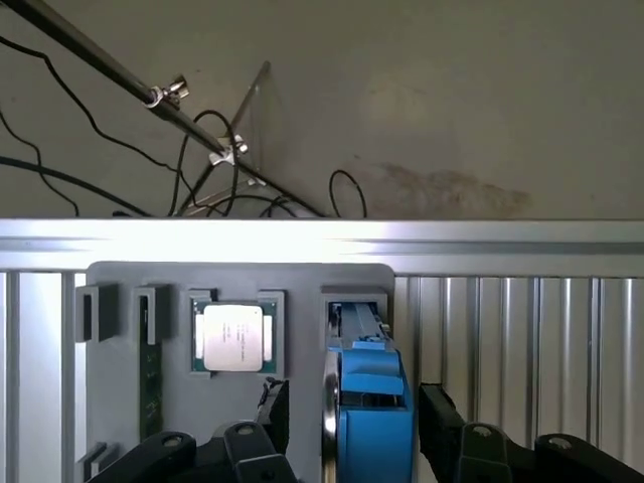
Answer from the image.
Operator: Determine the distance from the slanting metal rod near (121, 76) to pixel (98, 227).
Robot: 18.7 centimeters.
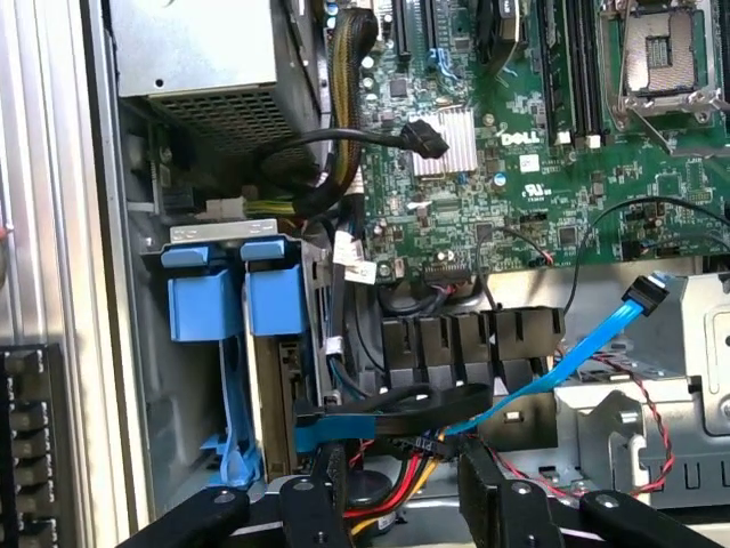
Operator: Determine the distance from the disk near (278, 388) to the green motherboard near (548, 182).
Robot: 24.0 centimeters.
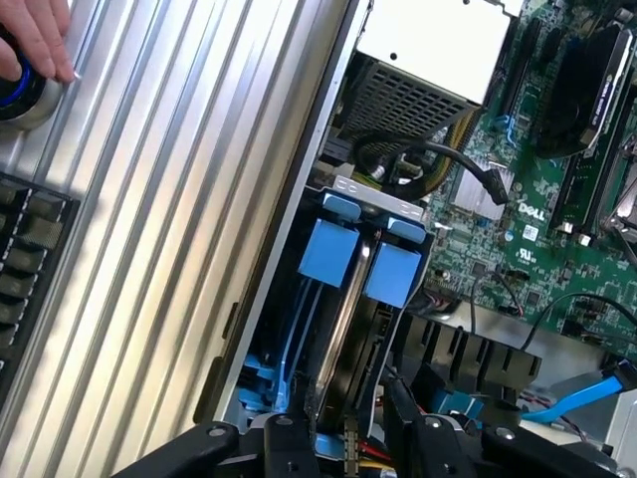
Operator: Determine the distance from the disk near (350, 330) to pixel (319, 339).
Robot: 1.7 centimeters.
